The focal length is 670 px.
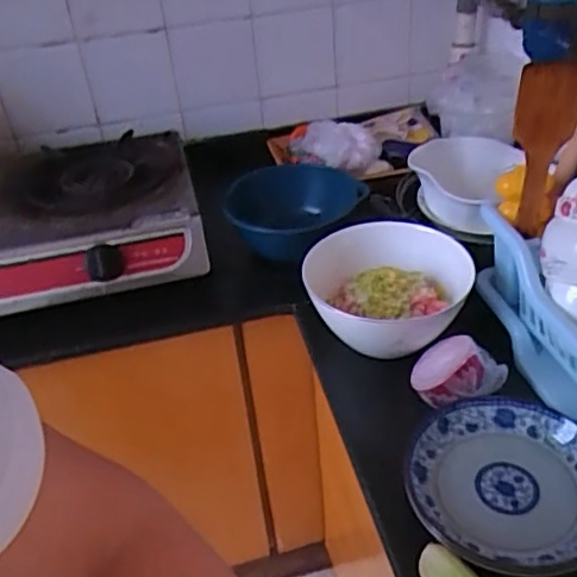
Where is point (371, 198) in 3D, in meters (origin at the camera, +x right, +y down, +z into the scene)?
(0.133, -0.144, 1.058)

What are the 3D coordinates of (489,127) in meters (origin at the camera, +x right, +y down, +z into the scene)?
(0.361, -0.288, 1.189)

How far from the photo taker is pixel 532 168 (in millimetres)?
751

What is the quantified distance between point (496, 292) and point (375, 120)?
2.090ft

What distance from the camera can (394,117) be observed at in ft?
4.582

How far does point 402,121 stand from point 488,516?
921 mm

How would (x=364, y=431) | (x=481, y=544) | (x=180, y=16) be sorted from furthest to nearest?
(x=180, y=16)
(x=364, y=431)
(x=481, y=544)

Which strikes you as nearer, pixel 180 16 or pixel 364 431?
pixel 364 431

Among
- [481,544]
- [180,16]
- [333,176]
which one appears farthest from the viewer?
[180,16]

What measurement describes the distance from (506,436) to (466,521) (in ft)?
0.382

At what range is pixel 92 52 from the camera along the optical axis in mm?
1316

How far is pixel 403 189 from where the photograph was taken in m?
1.105

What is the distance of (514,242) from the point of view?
0.802 meters

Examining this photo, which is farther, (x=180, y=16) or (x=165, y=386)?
(x=180, y=16)

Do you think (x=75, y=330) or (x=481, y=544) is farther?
(x=75, y=330)

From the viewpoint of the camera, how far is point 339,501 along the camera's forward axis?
1.410m

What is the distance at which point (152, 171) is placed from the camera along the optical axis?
3.819ft

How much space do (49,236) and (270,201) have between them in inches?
15.08

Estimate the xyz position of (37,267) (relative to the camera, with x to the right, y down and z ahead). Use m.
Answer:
(-0.363, -0.031, 0.974)

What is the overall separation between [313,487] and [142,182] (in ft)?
2.438

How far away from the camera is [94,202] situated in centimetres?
106.9

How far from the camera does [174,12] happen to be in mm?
1263

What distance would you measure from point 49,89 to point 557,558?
118.9 centimetres
